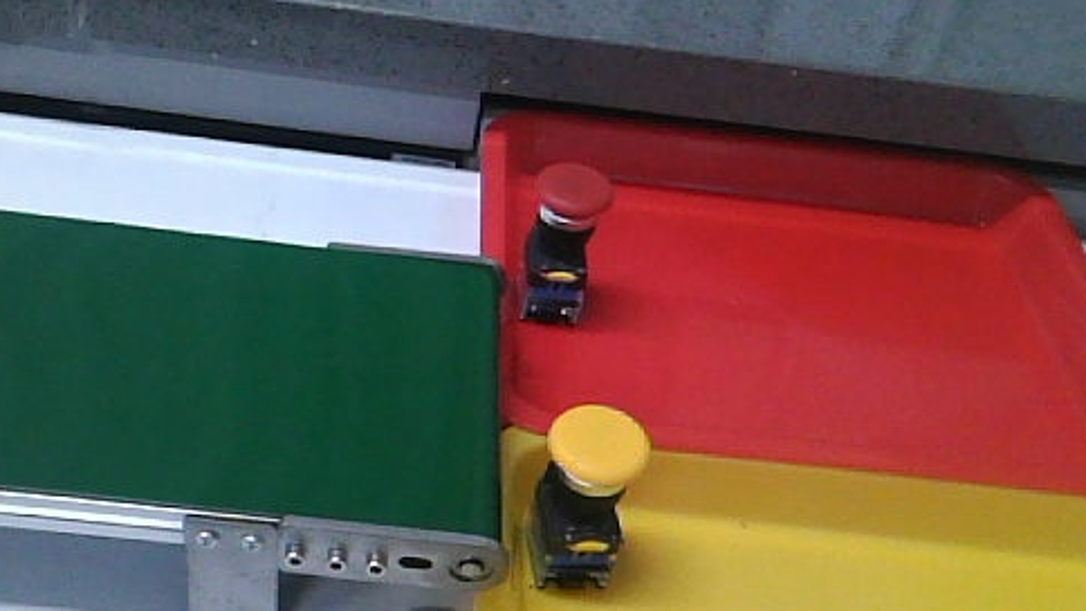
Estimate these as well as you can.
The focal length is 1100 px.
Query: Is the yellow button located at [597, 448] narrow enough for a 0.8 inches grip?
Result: No
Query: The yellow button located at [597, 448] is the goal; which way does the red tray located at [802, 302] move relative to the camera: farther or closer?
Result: Closer
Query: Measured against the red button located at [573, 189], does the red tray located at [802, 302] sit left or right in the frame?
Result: Right
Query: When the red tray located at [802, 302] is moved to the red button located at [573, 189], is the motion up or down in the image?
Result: Up
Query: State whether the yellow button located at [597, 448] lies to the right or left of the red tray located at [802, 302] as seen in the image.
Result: Left
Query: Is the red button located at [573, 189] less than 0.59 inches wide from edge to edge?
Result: No
